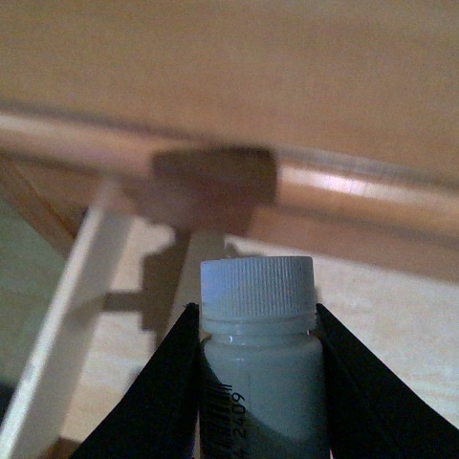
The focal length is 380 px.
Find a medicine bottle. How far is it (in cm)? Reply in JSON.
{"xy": [262, 404], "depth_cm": 7.5}
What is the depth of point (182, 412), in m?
0.069
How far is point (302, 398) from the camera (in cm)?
7.6
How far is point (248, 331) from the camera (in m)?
0.080
